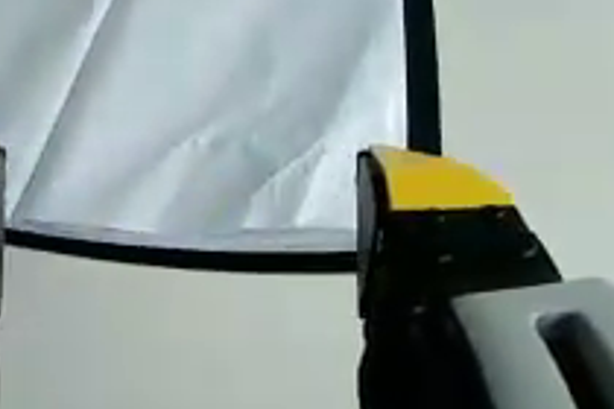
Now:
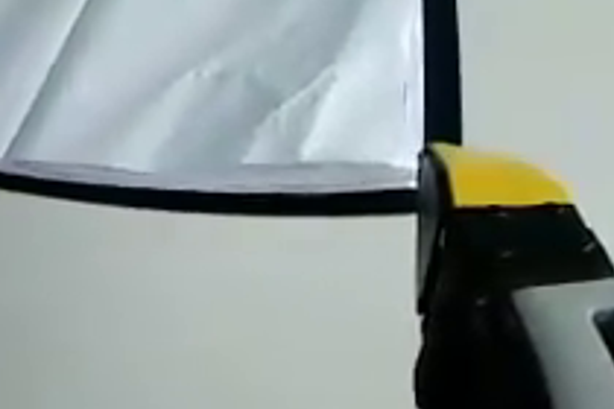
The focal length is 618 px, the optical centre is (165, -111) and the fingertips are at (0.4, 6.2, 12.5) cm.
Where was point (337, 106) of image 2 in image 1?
[328, 176]
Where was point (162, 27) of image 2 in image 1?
[157, 93]
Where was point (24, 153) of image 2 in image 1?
[30, 212]
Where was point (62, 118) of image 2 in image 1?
[65, 180]
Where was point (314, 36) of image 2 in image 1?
[305, 108]
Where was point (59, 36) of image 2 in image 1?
[57, 98]
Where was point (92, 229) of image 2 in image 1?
[98, 283]
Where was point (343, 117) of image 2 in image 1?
[334, 187]
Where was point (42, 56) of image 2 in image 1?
[41, 119]
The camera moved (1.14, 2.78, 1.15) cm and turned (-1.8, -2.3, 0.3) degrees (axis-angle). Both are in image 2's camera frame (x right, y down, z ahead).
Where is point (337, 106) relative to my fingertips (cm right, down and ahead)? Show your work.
Same point in image 1: (328, 176)
Lens distortion: too large to triangulate
Depth ≈ 21.8 cm
Right of the camera ≈ 6.5 cm
Down from the camera ≈ 8.2 cm
From the fingertips = (right, down, depth) − fingertips = (6.5, 8.2, 21.8) − (0.4, 6.2, 12.5) = (6.1, 2.0, 9.3) cm
Is that point where the fingertips would close? no
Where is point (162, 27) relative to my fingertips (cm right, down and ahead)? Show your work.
Same point in image 1: (157, 93)
Lens distortion: too large to triangulate
Depth ≈ 30.9 cm
Right of the camera = (x − centre x) × depth / focal length = (162 − 165) × 30.9 / 618 = -0.1 cm
Down from the camera = (y − centre y) × depth / focal length = (27 − (-111)) × 30.9 / 618 = 6.9 cm
From the fingertips = (right, down, depth) − fingertips = (-0.1, 6.9, 30.9) − (0.4, 6.2, 12.5) = (-0.5, 0.7, 18.4) cm
Is that point where the fingertips would close? no
